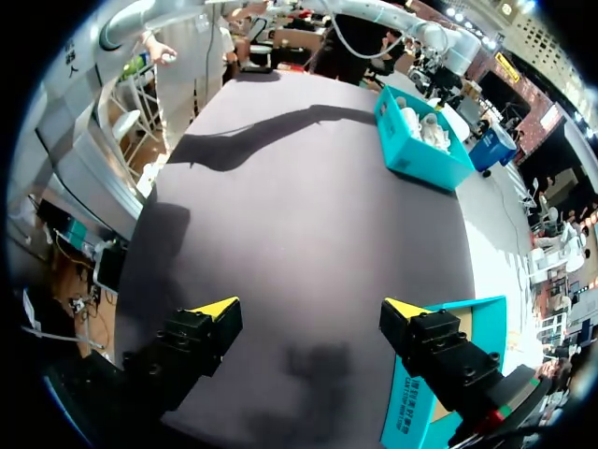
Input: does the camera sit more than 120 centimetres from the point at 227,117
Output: no
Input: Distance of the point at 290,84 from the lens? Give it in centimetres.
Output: 67.8 centimetres
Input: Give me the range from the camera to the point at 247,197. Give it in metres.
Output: 0.425 metres
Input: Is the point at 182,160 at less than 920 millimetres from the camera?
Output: yes
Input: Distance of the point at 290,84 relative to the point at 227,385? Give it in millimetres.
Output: 1014 millimetres
